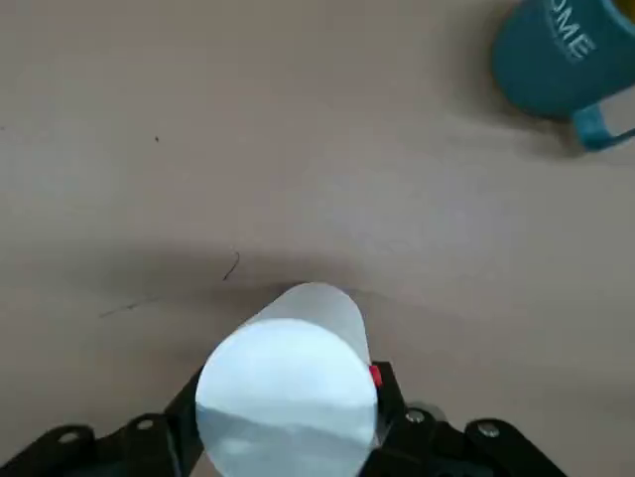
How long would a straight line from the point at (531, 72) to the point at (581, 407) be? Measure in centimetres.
21.0 cm
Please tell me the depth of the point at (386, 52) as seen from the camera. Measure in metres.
0.246 m
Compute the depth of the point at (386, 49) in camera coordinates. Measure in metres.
0.246 m
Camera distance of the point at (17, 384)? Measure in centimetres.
25.2 cm
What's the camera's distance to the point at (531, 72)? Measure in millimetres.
213 mm
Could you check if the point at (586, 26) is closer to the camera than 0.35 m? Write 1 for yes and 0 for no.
1
